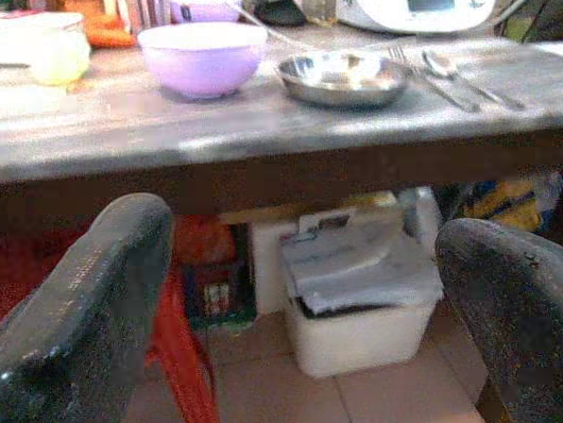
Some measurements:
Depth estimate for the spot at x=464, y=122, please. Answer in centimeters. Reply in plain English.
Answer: It's roughly 43.8 centimetres from the lens.
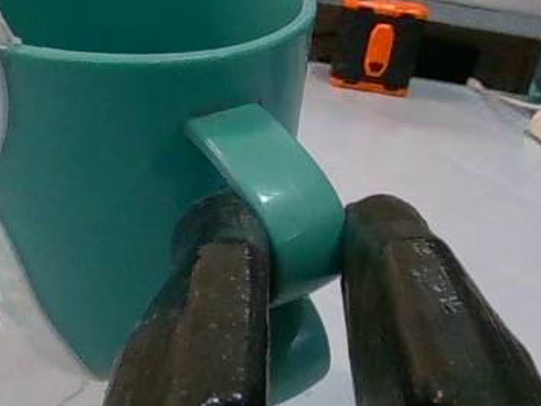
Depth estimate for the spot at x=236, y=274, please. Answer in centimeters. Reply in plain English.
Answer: It's roughly 7.1 centimetres from the lens.
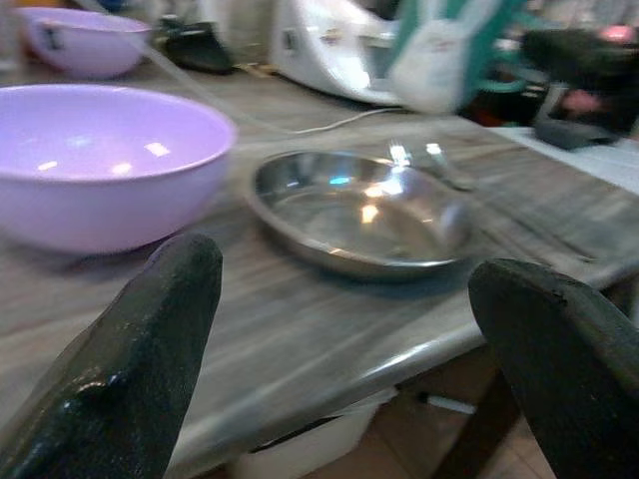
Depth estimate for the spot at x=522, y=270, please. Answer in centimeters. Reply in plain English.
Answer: It's roughly 8.7 centimetres from the lens.
